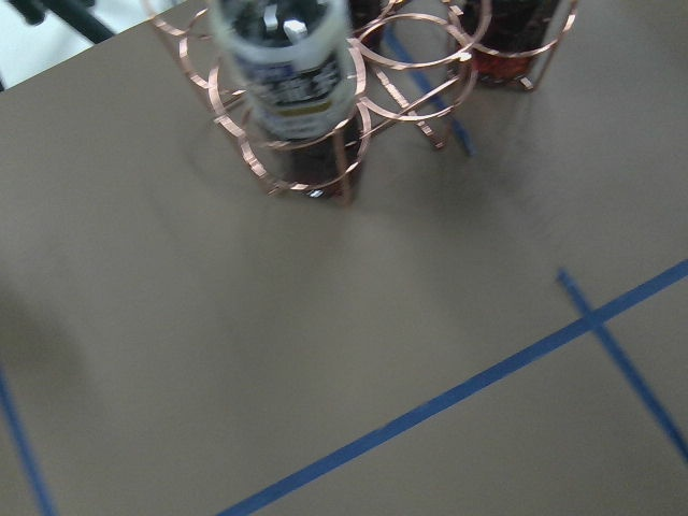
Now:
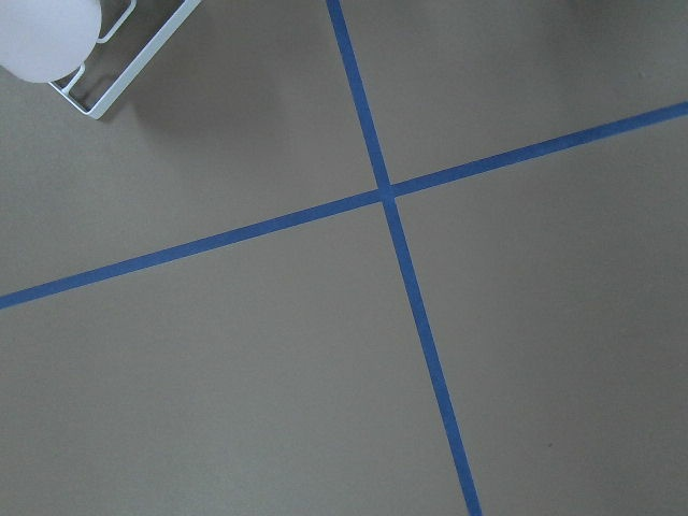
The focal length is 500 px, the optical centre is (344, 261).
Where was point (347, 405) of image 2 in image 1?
out of view
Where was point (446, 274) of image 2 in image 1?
out of view
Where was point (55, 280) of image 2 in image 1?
out of view
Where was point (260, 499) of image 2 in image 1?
out of view
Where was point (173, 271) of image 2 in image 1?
out of view
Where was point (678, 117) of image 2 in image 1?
[368, 451]
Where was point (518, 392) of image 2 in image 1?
out of view
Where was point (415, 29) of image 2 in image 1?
[83, 405]
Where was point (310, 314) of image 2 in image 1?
out of view
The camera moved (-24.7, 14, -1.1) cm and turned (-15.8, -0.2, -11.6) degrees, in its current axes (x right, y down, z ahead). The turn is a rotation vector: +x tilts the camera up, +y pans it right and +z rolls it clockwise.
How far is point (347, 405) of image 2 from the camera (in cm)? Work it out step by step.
Match in image 1: out of view, so can't triangulate
Estimated depth ≈ 38.8 cm
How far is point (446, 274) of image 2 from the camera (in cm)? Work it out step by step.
Match in image 1: out of view, so can't triangulate
Estimated depth ≈ 38.2 cm
